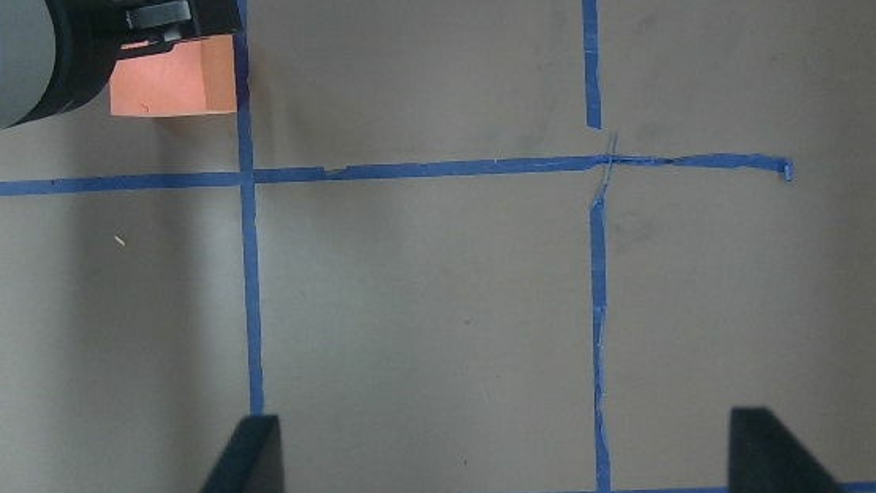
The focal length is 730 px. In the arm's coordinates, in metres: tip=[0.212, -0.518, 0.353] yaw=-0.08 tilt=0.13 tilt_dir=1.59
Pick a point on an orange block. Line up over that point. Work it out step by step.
Orange block: at (187, 79)
Going straight down, the gripper lands at: (475, 259)
Offset right in the picture ≈ -0.174 m
Offset up in the picture ≈ 0.119 m
Picture right, in the arm's axes = (cos(yaw), sin(yaw)) = (cos(-0.08), sin(-0.08)) = (0.997, -0.080)
Picture up, in the arm's axes = (-sin(yaw), cos(yaw)) = (0.080, 0.997)
Move = offset right * picture right + offset up * picture up = -0.174 * (0.997, -0.080) + 0.119 * (0.080, 0.997) = (-0.164, 0.133) m
Goal = tip + move = (0.212, -0.518) + (-0.164, 0.133) = (0.048, -0.385) m
Length of the move = sqrt((-0.164)^2 + 0.133^2) = 0.211 m
Lined up already (within 0.02 m)? 0.211 >= 0.02, so no
